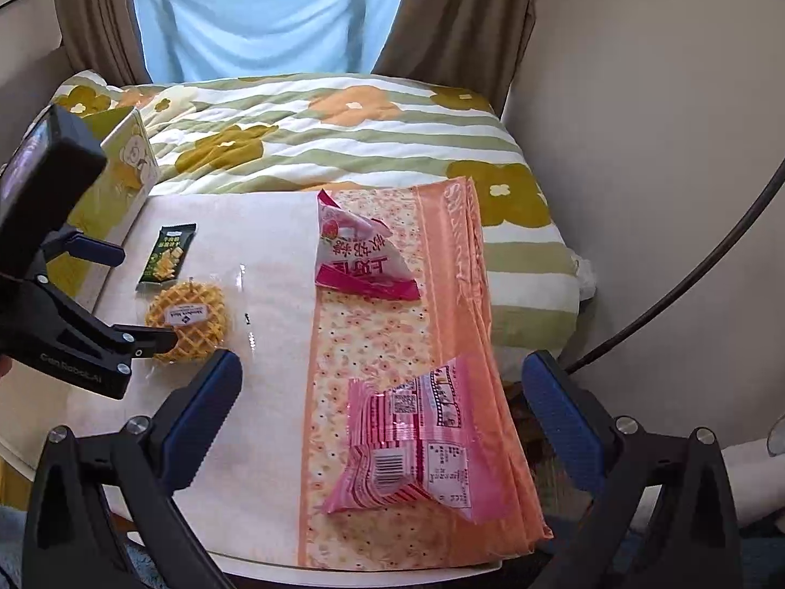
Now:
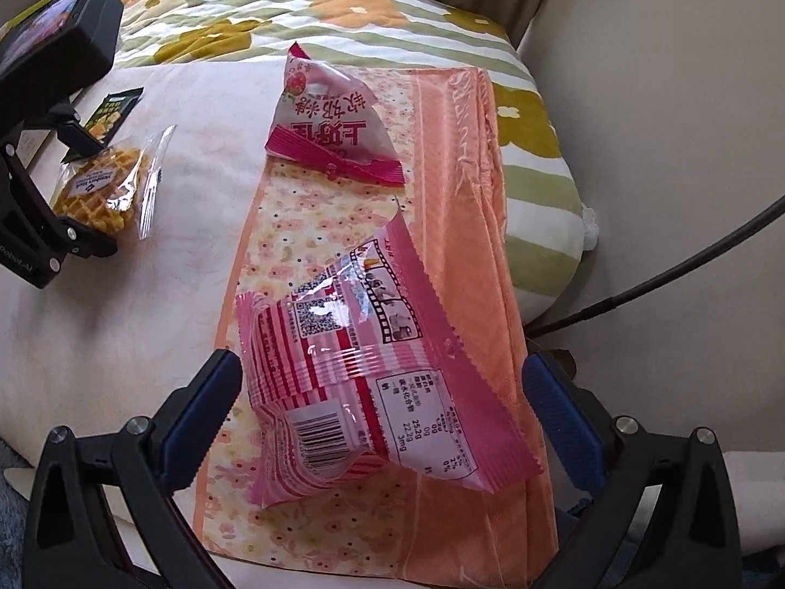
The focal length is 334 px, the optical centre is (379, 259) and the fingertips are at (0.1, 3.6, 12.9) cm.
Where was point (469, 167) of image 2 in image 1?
[464, 284]
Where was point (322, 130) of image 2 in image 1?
[356, 266]
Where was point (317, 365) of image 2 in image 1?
[399, 428]
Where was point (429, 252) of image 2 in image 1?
[443, 347]
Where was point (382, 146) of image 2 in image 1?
[401, 271]
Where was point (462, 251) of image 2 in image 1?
[464, 348]
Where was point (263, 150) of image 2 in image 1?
[313, 283]
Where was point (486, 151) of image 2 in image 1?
[476, 265]
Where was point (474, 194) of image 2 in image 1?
[468, 306]
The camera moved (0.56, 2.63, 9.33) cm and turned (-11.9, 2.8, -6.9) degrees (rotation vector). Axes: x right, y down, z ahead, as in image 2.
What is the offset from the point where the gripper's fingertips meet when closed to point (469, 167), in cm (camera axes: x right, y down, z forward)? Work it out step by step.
In image 1: (464, 284)
Lens distortion: too large to triangulate
Depth by eye ≈ 19.4 cm
Right of the camera ≈ 5.5 cm
Down from the camera ≈ -5.6 cm
From the fingertips = (right, down, depth) − fingertips = (5.5, -5.6, 19.4) − (0.1, 3.6, 12.9) = (5.4, -9.2, 6.5) cm
Would the fingertips close on that exact spot? no
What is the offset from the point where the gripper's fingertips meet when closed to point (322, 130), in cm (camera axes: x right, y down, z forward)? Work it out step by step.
In image 1: (356, 266)
Lens distortion: too large to triangulate
Depth by eye ≈ 21.4 cm
Right of the camera ≈ -3.9 cm
Down from the camera ≈ -8.8 cm
From the fingertips = (right, down, depth) − fingertips = (-3.9, -8.8, 21.4) − (0.1, 3.6, 12.9) = (-4.0, -12.4, 8.5) cm
Would the fingertips close on that exact spot? no
